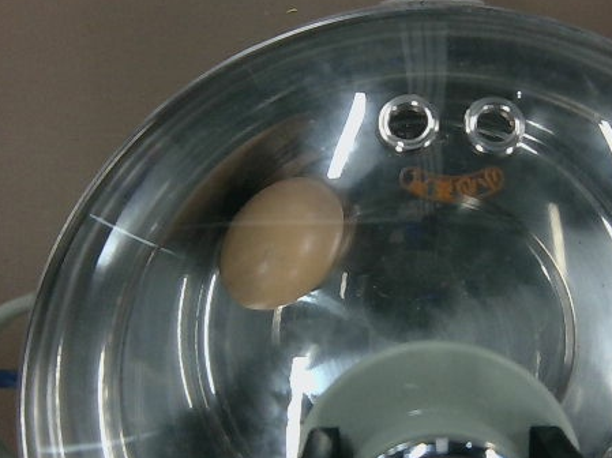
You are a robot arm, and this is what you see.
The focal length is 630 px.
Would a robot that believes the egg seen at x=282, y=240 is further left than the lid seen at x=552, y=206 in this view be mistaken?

No

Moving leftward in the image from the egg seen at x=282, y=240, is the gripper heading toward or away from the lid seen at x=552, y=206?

Away from

